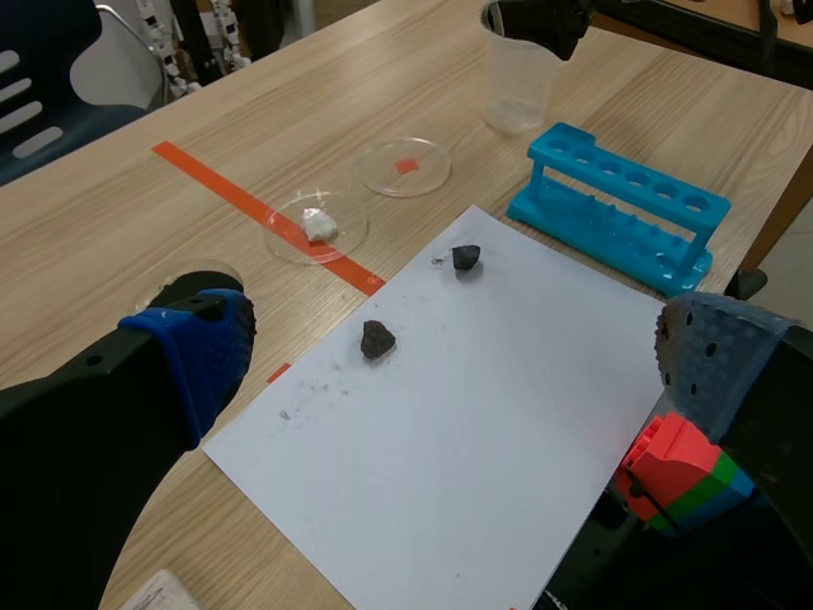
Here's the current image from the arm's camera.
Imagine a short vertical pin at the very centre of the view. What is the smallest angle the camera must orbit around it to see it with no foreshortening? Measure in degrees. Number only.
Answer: 51
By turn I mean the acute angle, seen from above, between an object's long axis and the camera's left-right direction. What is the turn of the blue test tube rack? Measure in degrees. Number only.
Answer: 41
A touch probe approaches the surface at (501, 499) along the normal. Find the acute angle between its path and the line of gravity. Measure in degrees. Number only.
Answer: 0
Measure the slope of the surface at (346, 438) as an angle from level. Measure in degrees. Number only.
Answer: 1
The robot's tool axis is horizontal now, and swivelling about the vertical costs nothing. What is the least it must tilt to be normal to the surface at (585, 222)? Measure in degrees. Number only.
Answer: 87
